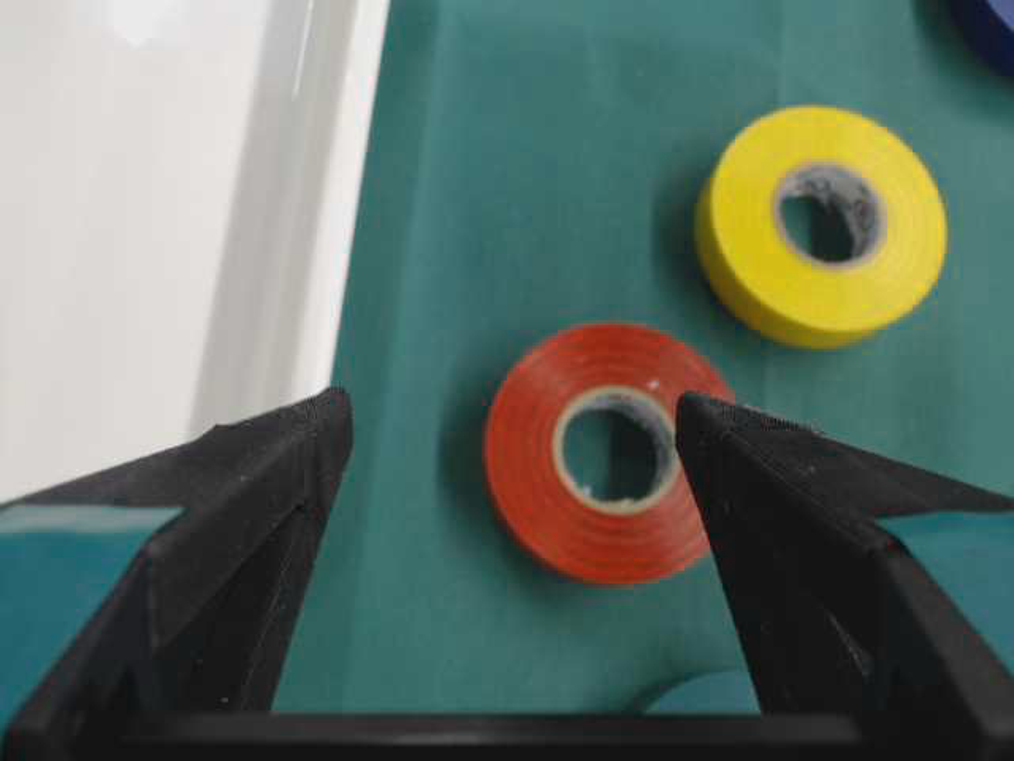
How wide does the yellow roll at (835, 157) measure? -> 72mm
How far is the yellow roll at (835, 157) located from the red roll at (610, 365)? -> It comes to 100mm.
